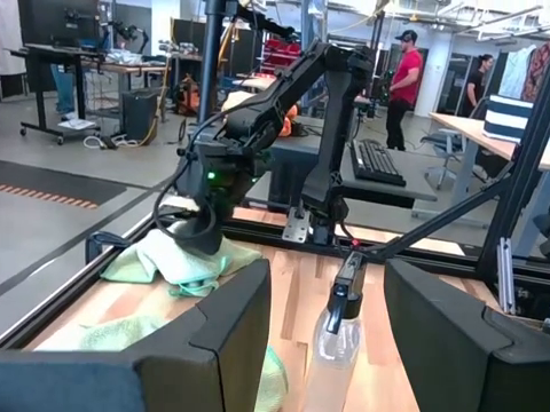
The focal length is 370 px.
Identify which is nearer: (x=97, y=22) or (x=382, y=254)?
(x=382, y=254)

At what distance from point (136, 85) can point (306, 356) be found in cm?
519.1

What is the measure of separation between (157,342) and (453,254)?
2.921ft

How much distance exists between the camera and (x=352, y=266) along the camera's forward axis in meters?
0.34

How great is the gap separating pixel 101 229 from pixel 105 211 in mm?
294

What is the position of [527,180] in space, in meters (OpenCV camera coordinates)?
(0.483, -0.049, 0.680)

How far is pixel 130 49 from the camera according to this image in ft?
15.98

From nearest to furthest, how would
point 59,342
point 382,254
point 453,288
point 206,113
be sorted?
point 453,288, point 59,342, point 382,254, point 206,113

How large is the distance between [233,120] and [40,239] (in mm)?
2219

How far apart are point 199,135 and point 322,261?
0.39 metres

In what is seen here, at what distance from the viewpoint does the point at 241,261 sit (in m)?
0.71

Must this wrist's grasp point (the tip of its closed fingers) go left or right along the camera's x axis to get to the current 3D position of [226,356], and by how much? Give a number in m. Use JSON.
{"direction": "left", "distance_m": 0.024}

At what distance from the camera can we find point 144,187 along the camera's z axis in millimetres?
3292

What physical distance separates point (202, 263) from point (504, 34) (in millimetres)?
5283

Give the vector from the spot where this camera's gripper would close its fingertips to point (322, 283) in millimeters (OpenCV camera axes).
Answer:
(75, 128, 597)

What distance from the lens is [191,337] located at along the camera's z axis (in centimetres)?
6.3

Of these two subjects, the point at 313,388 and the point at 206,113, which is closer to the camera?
the point at 313,388

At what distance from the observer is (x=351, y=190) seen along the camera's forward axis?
1138 millimetres

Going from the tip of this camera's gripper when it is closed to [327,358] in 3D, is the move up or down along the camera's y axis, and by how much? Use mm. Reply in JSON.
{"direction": "down", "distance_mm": 123}

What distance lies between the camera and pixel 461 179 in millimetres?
3329

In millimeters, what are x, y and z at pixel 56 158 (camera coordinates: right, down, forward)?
(-2066, -450, 3621)

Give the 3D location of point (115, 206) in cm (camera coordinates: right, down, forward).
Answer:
(-119.6, 0.6, 285.0)

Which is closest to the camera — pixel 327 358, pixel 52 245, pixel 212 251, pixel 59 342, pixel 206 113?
pixel 327 358

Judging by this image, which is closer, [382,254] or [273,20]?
[382,254]

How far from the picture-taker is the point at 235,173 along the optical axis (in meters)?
0.57

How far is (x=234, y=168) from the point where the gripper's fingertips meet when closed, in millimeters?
462

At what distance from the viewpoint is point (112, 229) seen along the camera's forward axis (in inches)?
99.55
